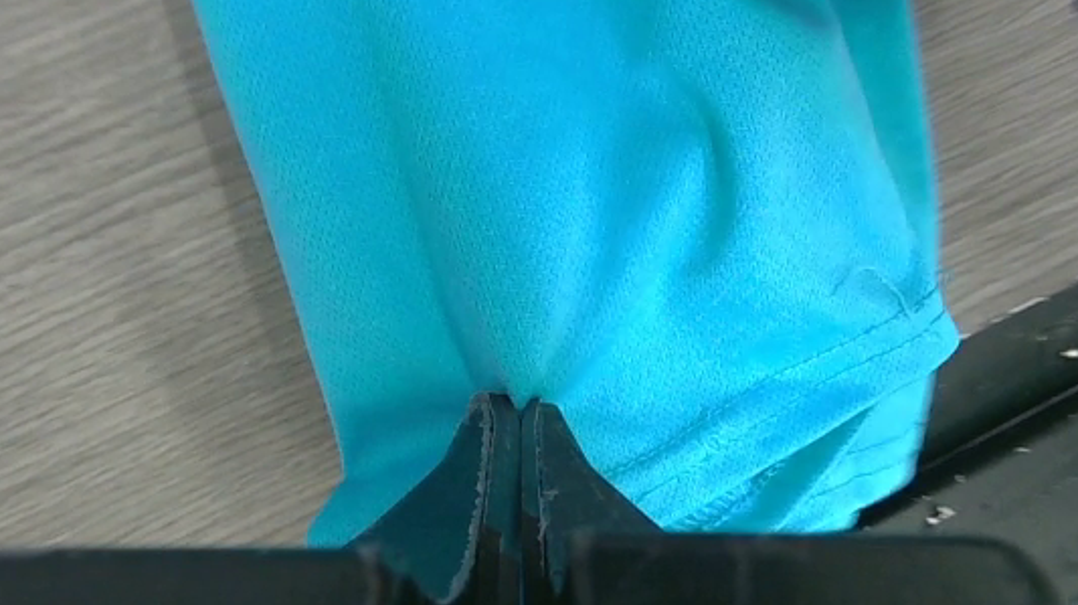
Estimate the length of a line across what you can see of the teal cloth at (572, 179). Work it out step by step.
Real size ≈ 15.7 cm
Edge pixels: (259, 190), (932, 168)
Size in pixels = sqrt((932 - 259)^2 + (190 - 168)^2) = 673 px
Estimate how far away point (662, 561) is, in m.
0.03
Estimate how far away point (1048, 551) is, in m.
0.26
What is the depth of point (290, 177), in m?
0.16
